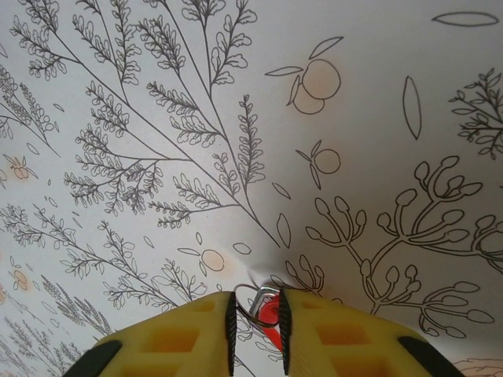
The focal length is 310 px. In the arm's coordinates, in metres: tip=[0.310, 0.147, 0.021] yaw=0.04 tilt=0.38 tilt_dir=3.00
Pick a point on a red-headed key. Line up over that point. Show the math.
Red-headed key: pixel (269, 312)
Spot straight below the gripper: (269, 282)
Error right in the picture: about 0.001 m
Error up in the picture: about -0.012 m
Picture right, in the arm's axes = (cos(yaw), sin(yaw)) = (cos(0.04), sin(0.04)) = (0.999, 0.040)
Picture up, in the arm's axes = (-sin(yaw), cos(yaw)) = (-0.040, 0.999)
Move = error right * picture right + error up * picture up = 0.001 * (0.999, 0.040) + (-0.012) * (-0.040, 0.999) = (0.001, -0.012) m
Target = tip + move = (0.310, 0.147) + (0.001, -0.012) = (0.311, 0.135) m
Length of the move = sqrt(0.001^2 + (-0.012)^2) = 0.012 m
Already lined up (within 0.02 m)? 0.012 < 0.02, so yes
